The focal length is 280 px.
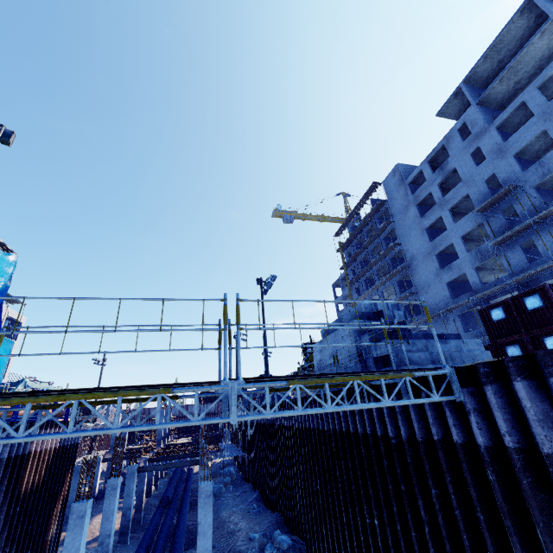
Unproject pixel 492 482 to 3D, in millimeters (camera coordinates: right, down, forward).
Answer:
(3408, 3258, 4371)

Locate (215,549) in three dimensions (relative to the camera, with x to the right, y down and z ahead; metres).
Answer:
(-3.19, 14.29, 14.49)

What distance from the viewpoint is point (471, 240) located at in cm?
3388

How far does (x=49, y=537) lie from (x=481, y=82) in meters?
54.1

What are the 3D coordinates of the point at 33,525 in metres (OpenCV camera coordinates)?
(-11.22, 11.49, 12.75)

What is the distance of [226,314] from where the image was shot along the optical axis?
4520mm

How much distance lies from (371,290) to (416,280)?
26.5 ft

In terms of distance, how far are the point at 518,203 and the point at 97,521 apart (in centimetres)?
4607

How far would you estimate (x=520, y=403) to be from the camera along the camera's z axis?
4.09 meters

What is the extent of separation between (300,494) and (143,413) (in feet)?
199

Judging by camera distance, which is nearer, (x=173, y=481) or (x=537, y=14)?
(x=173, y=481)

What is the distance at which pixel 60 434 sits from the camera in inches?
133

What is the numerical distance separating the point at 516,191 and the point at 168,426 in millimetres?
34305

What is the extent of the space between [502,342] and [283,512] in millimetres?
18018

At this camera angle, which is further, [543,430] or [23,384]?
[23,384]

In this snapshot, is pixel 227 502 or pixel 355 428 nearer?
pixel 355 428

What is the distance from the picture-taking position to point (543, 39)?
25.5 meters

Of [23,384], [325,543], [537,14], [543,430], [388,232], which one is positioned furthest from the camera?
[388,232]

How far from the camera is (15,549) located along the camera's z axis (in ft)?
38.1

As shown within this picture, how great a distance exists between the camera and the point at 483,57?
99.0ft

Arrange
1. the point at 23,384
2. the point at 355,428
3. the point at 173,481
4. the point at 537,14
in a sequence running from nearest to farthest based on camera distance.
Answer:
the point at 355,428 → the point at 23,384 → the point at 173,481 → the point at 537,14

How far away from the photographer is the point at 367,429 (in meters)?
7.65

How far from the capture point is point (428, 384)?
577 centimetres
